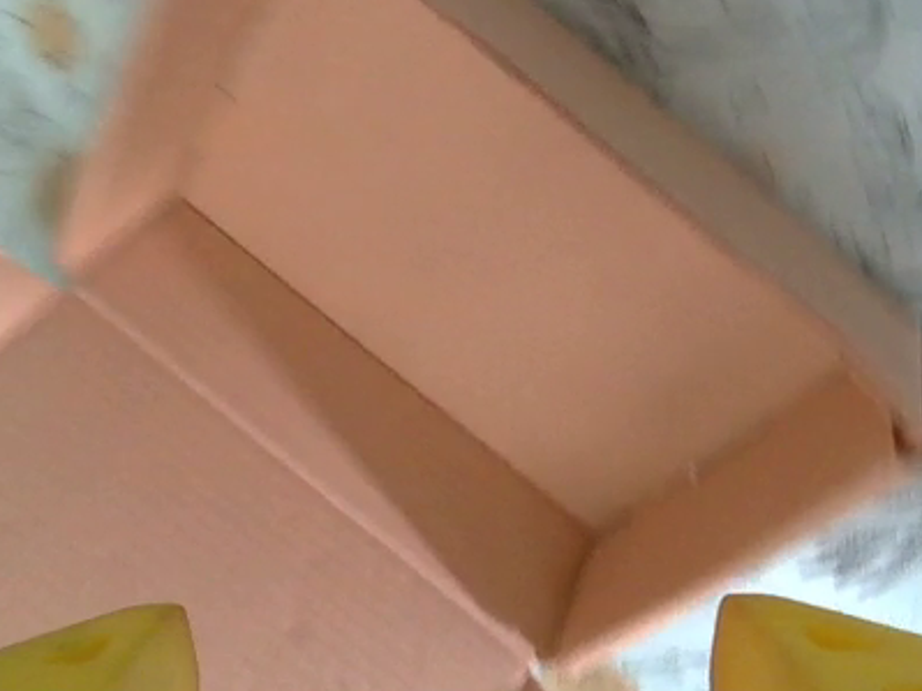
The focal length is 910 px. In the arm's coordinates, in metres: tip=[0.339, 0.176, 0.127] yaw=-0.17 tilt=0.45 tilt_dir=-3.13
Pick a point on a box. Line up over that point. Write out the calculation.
Box: pixel (433, 370)
Where the gripper would land: (682, 228)
Gap right in the image ≈ -0.057 m
Gap up in the image ≈ -0.050 m
Image right, in the arm's axes = (cos(yaw), sin(yaw)) = (cos(-0.17), sin(-0.17)) = (0.986, -0.169)
Image up, in the arm's axes = (-sin(yaw), cos(yaw)) = (0.169, 0.986)
Move = gap right * image right + gap up * image up = -0.057 * (0.986, -0.169) + (-0.050) * (0.169, 0.986) = (-0.065, -0.040) m
Goal = tip + move = (0.339, 0.176) + (-0.065, -0.040) = (0.274, 0.136) m
Distance to move = sqrt((-0.065)^2 + (-0.040)^2) = 0.076 m
Lined up before moving (within 0.02 m)? 0.076 >= 0.02, so no
